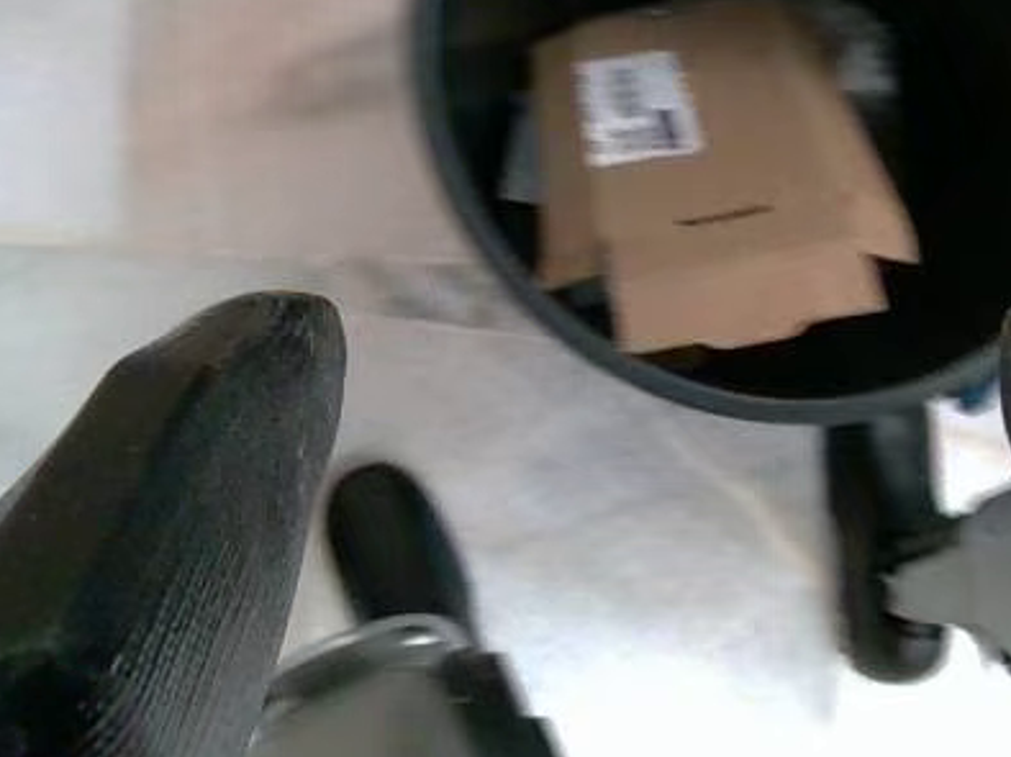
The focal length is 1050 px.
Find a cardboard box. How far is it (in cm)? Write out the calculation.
Pixel: (712, 175)
Endpoints: (544, 200), (873, 151)
Apparent size = √((873 - 544)² + (200 - 151)²) = 333 px
True size ≈ 15.4 cm
Depth = focal length · true size / apparent size = 1050 · 15.4 / 333 = 48.6 cm
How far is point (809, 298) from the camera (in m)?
0.409
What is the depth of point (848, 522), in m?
0.625
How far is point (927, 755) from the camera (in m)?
0.632
